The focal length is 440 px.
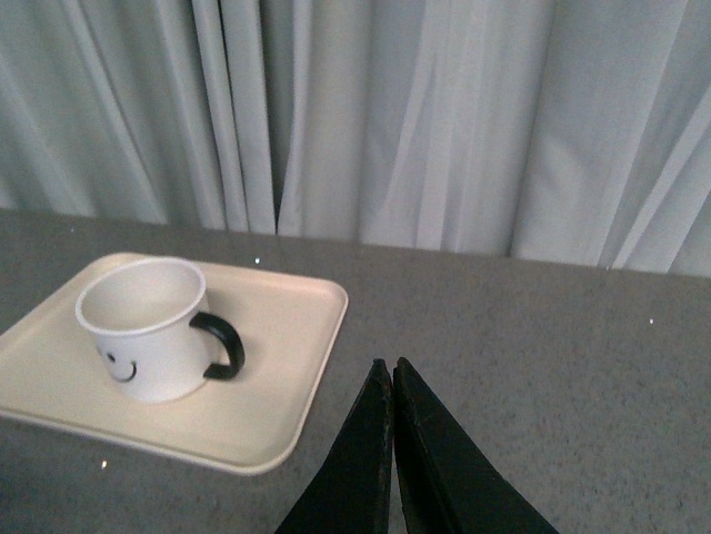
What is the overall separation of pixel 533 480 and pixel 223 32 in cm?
49.0

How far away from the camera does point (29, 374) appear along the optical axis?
0.38 m

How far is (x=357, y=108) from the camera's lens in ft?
1.55

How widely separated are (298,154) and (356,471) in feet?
1.55

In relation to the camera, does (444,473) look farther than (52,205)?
No

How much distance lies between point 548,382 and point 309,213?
0.34 m

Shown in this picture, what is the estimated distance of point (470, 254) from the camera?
0.56 m

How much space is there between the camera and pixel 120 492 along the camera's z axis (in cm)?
29.8

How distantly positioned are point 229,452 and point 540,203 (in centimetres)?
39.0

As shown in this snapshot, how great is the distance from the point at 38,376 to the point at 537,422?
1.377 ft

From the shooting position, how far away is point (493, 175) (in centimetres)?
50.0

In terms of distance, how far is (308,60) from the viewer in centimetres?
43.5

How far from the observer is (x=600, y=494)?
296mm

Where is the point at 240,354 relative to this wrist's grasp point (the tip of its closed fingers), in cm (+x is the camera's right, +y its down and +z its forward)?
(-9.5, 4.0, 23.6)

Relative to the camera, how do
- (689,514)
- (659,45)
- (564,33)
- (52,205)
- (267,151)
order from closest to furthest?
(689,514) < (659,45) < (564,33) < (267,151) < (52,205)

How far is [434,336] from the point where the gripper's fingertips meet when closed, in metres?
0.33

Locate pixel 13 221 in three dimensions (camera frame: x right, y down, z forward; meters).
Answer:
(-0.488, -0.072, 0.624)

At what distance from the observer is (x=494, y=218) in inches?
20.92

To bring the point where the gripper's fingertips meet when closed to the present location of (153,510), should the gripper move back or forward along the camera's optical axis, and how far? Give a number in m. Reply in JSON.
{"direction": "forward", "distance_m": 0.188}

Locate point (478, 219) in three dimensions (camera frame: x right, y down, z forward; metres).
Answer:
(0.147, -0.063, 0.530)

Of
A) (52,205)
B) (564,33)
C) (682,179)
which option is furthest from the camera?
(52,205)

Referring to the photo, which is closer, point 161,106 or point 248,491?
point 248,491

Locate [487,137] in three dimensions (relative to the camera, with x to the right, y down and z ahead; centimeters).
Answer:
(14.0, -14.4, 47.1)

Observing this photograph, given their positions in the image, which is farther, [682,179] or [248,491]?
[682,179]

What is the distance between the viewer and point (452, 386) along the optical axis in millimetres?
373

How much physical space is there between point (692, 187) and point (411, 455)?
1.594 feet

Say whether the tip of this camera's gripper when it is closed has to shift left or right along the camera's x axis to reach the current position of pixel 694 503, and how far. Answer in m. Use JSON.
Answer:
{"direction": "right", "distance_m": 0.216}
